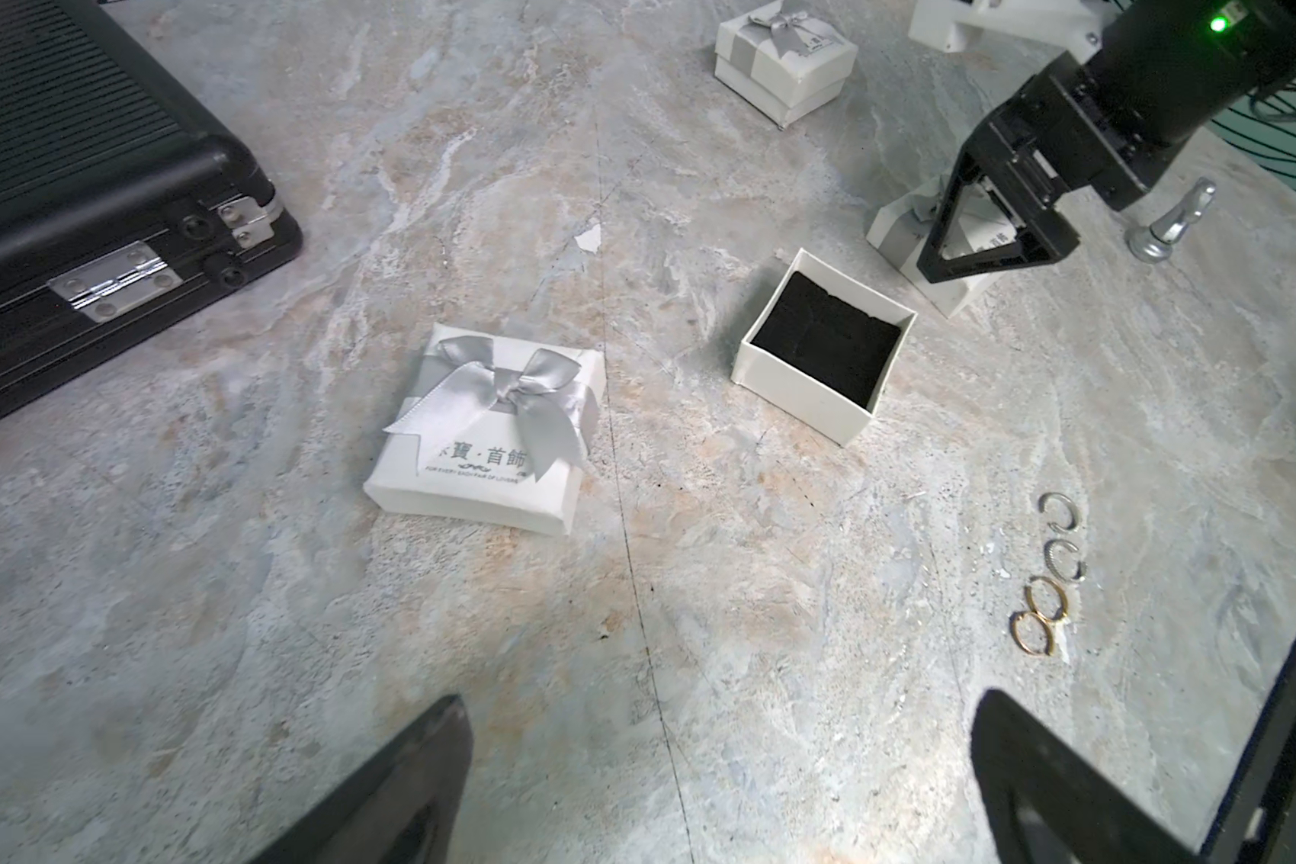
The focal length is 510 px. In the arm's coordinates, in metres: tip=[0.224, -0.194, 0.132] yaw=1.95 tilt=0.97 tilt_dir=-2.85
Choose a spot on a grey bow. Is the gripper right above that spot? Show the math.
Grey bow: at (556, 404)
Spot straight below the gripper: (678, 711)
Offset right in the picture ≈ -0.058 m
Offset up in the picture ≈ 0.104 m
Picture right, in the arm's axes = (cos(yaw), sin(yaw)) = (cos(1.95), sin(1.95)) = (-0.370, 0.929)
Picture up, in the arm's axes = (-sin(yaw), cos(yaw)) = (-0.929, -0.370)
Move = offset right × picture right + offset up × picture up = -0.058 × (-0.370, 0.929) + 0.104 × (-0.929, -0.370) = (-0.075, -0.092) m
Target = tip + move = (0.224, -0.194) + (-0.075, -0.092) = (0.149, -0.286) m
Distance to move = √((-0.075)² + (-0.092)²) = 0.119 m
Lined up (within 0.02 m)? 0.119 ≥ 0.02, so no
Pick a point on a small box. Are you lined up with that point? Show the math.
Small box: at (850, 354)
Spot straight below the gripper: (678, 711)
Offset right in the picture ≈ 0.085 m
Offset up in the picture ≈ 0.159 m
Picture right, in the arm's axes = (cos(yaw), sin(yaw)) = (cos(1.95), sin(1.95)) = (-0.370, 0.929)
Picture up, in the arm's axes = (-sin(yaw), cos(yaw)) = (-0.929, -0.370)
Move = offset right × picture right + offset up × picture up = 0.085 × (-0.370, 0.929) + 0.159 × (-0.929, -0.370) = (-0.179, 0.020) m
Target = tip + move = (0.224, -0.194) + (-0.179, 0.020) = (0.045, -0.174) m
Distance to move = √((-0.179)² + 0.020²) = 0.180 m
Lined up (within 0.02 m)? 0.180 ≥ 0.02, so no
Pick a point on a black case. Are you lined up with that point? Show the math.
Black case: at (144, 220)
Spot straight below the gripper: (678, 711)
Offset right in the picture ≈ -0.228 m
Offset up in the picture ≈ 0.164 m
Picture right, in the arm's axes = (cos(yaw), sin(yaw)) = (cos(1.95), sin(1.95)) = (-0.370, 0.929)
Picture up, in the arm's axes = (-sin(yaw), cos(yaw)) = (-0.929, -0.370)
Move = offset right × picture right + offset up × picture up = -0.228 × (-0.370, 0.929) + 0.164 × (-0.929, -0.370) = (-0.068, -0.272) m
Target = tip + move = (0.224, -0.194) + (-0.068, -0.272) = (0.156, -0.466) m
Distance to move = √((-0.068)² + (-0.272)²) = 0.280 m
Lined up (within 0.02 m)? 0.280 ≥ 0.02, so no
